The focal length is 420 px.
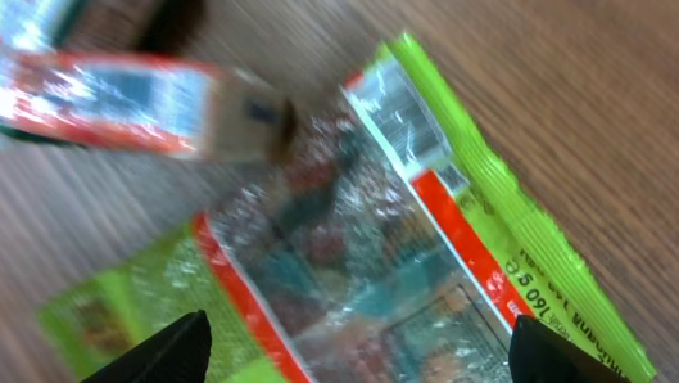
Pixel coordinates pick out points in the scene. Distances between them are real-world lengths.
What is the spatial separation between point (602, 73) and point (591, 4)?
0.02 metres

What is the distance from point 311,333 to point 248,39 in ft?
0.39

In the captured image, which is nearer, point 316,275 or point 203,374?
point 203,374

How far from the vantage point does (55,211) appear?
7.74 inches

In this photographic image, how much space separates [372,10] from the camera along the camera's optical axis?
0.513 feet

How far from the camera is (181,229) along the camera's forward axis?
0.18 metres

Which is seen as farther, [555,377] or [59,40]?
[59,40]

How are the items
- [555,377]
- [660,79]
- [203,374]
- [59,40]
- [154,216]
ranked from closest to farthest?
[555,377], [203,374], [660,79], [59,40], [154,216]

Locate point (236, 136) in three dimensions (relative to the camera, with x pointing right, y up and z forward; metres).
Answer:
(-0.032, 0.017, 0.132)

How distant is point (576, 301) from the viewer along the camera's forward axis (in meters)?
0.14

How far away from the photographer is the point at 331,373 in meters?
0.16

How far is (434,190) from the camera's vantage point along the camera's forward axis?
145mm

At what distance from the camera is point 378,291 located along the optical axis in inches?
6.14

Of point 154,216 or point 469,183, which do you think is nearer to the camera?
point 469,183

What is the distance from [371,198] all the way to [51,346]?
6.56 inches

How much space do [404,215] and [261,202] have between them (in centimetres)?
5.8

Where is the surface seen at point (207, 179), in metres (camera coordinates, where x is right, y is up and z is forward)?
(-0.055, 0.005, 0.176)

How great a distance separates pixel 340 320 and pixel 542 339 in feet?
0.31

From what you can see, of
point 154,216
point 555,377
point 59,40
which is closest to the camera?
point 555,377

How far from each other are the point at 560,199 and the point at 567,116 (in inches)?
1.15

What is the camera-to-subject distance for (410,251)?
15.1 centimetres

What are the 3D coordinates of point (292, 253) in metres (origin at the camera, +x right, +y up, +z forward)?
(-0.018, -0.024, 0.165)

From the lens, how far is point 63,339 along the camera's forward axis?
16.6cm
